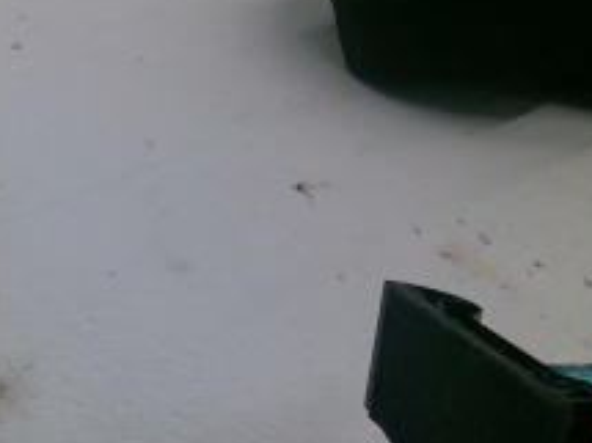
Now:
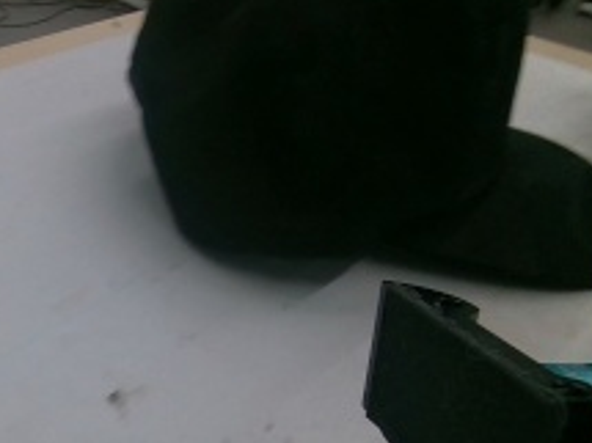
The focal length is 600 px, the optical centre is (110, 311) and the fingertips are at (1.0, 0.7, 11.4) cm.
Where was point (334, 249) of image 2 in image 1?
[524, 86]
